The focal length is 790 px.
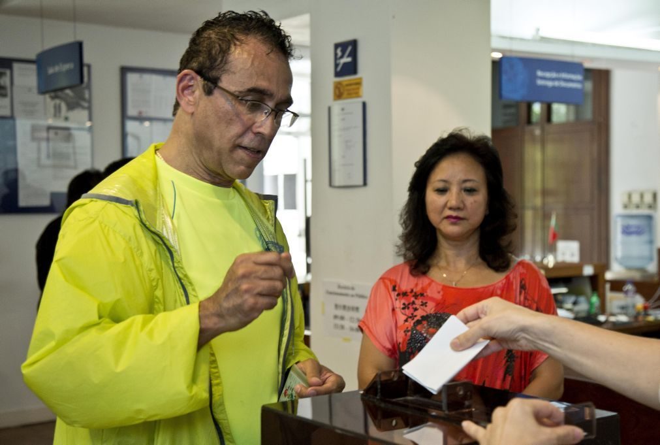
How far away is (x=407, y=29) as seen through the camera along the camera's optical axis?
3.90 metres

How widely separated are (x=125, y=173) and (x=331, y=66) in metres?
2.57

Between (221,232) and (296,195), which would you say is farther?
(296,195)

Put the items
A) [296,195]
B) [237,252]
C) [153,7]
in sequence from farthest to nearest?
[296,195] → [153,7] → [237,252]

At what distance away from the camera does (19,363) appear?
6293 mm

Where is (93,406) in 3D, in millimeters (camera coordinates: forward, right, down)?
(1492, -447, 348)

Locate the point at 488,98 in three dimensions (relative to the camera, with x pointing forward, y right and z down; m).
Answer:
(4.27, 0.86, -0.67)

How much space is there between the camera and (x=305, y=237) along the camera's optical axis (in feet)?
23.9

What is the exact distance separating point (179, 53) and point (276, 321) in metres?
5.49

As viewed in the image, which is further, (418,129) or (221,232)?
(418,129)

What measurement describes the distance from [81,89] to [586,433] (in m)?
6.01

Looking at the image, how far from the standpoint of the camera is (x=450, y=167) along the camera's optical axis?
289 cm

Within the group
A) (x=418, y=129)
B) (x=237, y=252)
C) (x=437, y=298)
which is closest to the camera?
(x=237, y=252)

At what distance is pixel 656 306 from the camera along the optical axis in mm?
6789

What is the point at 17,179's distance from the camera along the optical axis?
6.31m

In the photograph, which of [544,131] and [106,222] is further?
[544,131]

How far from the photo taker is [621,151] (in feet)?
30.0

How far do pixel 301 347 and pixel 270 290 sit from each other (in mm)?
596

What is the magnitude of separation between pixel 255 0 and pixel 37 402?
12.2 ft

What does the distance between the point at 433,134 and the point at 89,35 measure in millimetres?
3694

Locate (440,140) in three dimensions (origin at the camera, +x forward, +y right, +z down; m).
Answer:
(2.96, 0.42, -0.31)

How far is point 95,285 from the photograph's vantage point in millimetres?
1528

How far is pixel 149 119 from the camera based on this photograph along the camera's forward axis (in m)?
6.84
